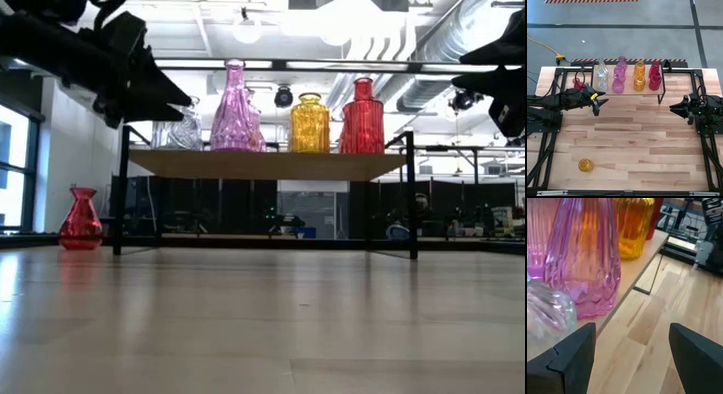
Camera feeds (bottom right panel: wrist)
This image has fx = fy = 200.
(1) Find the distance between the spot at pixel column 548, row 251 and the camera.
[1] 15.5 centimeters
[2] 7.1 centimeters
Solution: 1
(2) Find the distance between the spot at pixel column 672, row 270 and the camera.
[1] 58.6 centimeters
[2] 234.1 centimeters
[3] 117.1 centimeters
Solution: 1
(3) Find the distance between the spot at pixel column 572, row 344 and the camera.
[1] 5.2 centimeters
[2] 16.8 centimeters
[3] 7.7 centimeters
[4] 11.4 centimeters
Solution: 3
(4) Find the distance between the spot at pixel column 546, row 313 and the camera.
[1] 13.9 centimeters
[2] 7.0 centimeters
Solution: 1
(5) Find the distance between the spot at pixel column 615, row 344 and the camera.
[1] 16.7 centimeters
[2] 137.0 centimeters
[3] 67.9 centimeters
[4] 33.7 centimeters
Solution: 4
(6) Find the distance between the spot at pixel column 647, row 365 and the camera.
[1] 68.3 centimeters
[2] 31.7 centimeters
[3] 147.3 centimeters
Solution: 2
